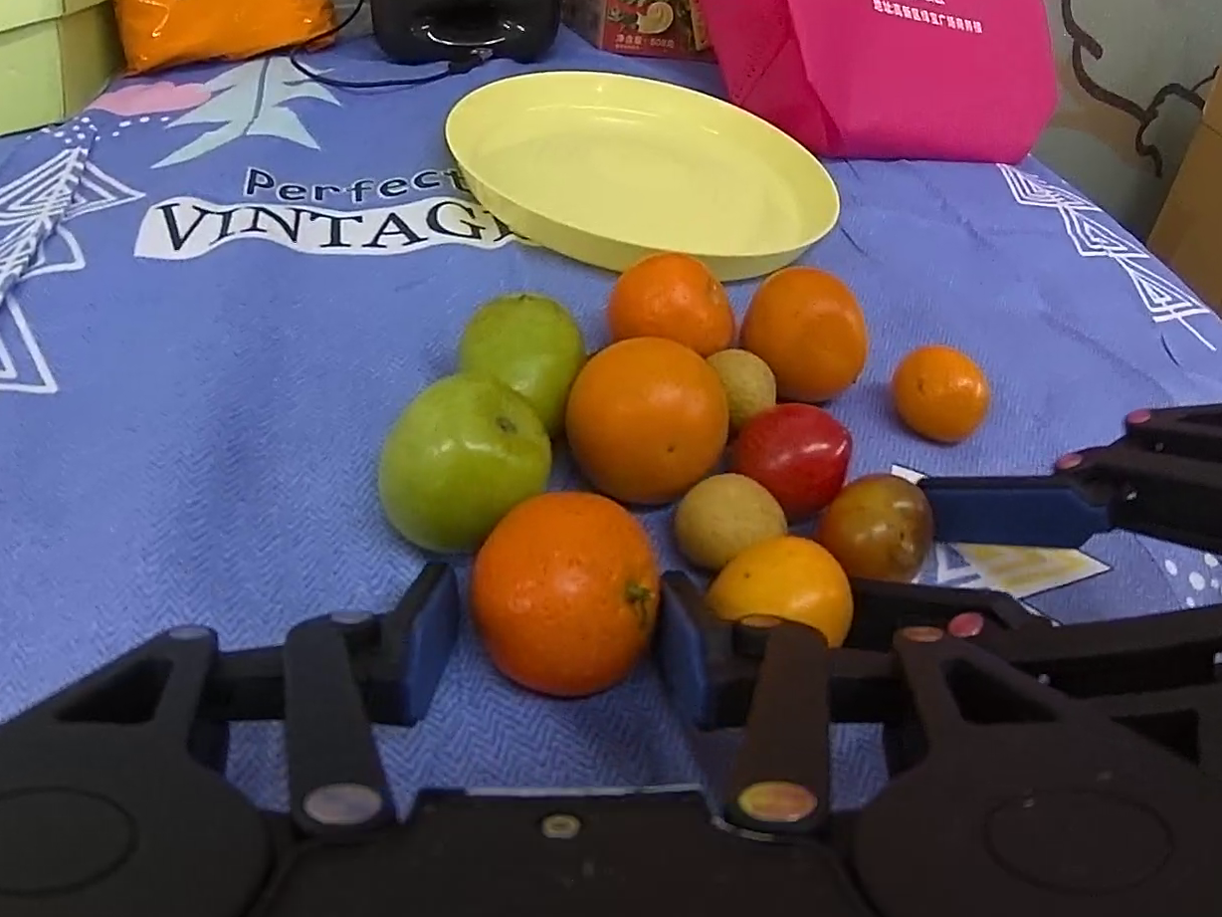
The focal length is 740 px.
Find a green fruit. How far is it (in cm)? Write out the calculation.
Position in the image: (466, 453)
Opposite edges: (389, 520), (526, 403)
Apparent size = √((526 − 389)² + (520 − 403)²) = 180 px
True size ≈ 4.2 cm
Depth = focal length × true size ÷ apparent size = 740 × 4.2 ÷ 180 = 17.3 cm
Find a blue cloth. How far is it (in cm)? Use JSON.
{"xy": [62, 394], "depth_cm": 19.5}
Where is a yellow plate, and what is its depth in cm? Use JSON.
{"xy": [609, 170], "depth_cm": 34.1}
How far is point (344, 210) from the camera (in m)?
0.298
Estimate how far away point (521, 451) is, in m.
0.165
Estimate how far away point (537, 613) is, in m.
0.134
